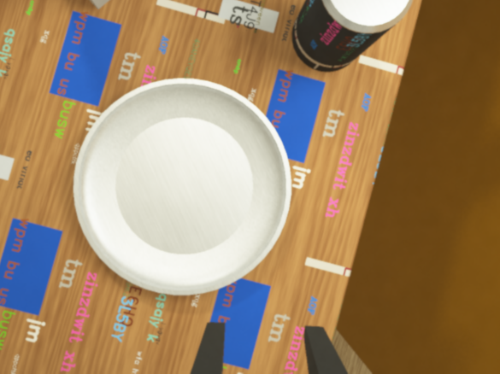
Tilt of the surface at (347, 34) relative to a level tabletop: 90°
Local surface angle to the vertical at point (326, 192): 90°
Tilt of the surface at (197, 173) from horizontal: 0°
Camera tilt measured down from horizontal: 86°
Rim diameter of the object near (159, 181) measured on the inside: 18.3 centimetres
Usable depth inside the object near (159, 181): 1.5 centimetres
